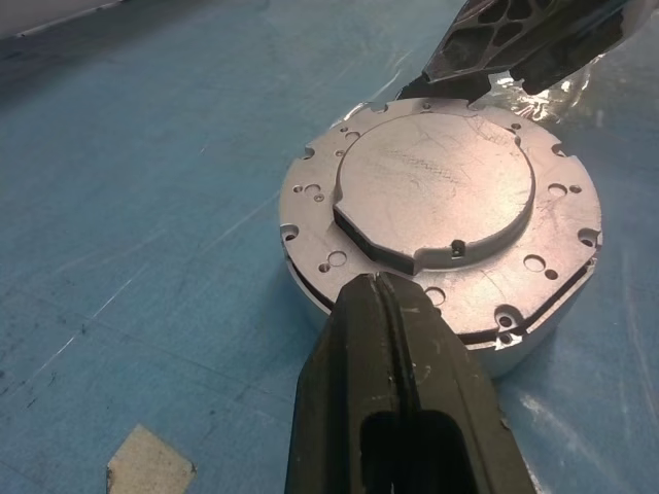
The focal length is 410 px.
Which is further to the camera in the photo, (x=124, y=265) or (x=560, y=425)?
(x=124, y=265)

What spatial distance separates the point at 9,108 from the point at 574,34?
1.153 feet

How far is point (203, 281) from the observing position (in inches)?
6.17

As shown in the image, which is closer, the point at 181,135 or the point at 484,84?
the point at 484,84

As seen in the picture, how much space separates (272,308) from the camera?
0.477ft

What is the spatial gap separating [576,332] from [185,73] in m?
0.306

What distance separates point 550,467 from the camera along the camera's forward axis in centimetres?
10.3

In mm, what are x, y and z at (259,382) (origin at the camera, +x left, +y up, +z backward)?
(23, -41, -125)

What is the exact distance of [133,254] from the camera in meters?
0.171

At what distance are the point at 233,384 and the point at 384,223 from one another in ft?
0.222

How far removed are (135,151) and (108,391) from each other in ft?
0.495

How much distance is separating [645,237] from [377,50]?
0.754 ft

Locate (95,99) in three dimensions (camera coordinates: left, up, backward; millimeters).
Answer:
(171, 109, -287)

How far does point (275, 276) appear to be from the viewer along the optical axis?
6.12 inches

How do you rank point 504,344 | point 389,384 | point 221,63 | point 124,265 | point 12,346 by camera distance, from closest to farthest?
point 389,384 < point 504,344 < point 12,346 < point 124,265 < point 221,63

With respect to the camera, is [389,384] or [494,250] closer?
[389,384]

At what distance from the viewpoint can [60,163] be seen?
0.751ft

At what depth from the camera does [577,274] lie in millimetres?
103

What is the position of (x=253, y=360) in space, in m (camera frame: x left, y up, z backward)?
(0.026, -0.035, -0.131)

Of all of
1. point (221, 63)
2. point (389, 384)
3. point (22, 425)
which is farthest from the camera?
point (221, 63)

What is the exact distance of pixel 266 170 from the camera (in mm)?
206

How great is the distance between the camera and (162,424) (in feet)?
0.389

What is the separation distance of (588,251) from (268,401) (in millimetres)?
98
